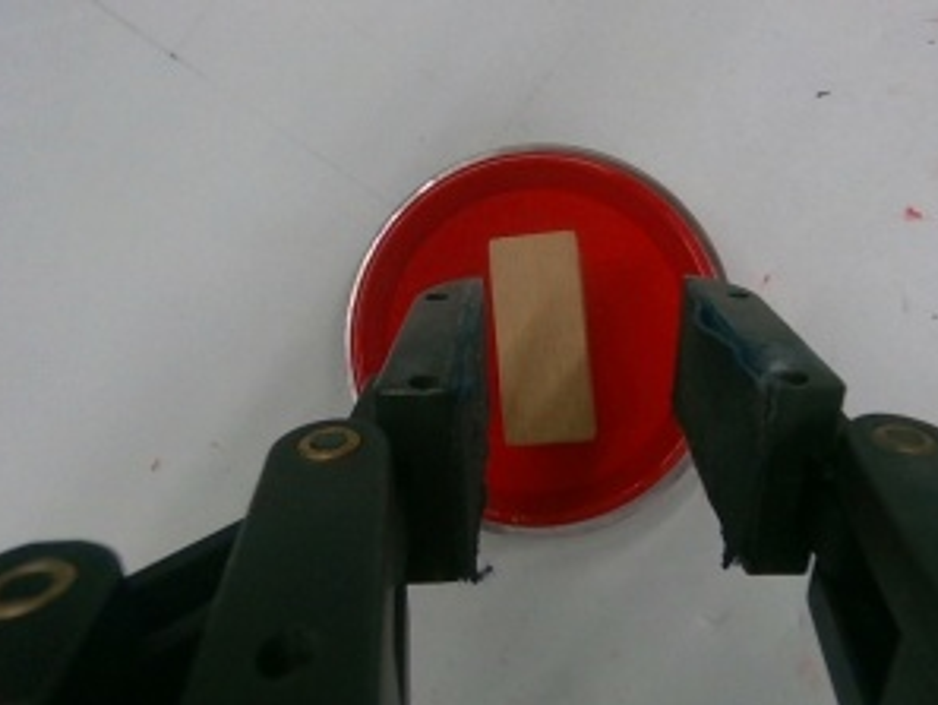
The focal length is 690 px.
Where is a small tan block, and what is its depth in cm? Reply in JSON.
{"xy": [541, 336], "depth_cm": 10.6}
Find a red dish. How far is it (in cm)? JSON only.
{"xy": [399, 267], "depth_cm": 14.1}
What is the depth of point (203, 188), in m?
0.162
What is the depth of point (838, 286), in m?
0.147
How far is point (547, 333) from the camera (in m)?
0.106
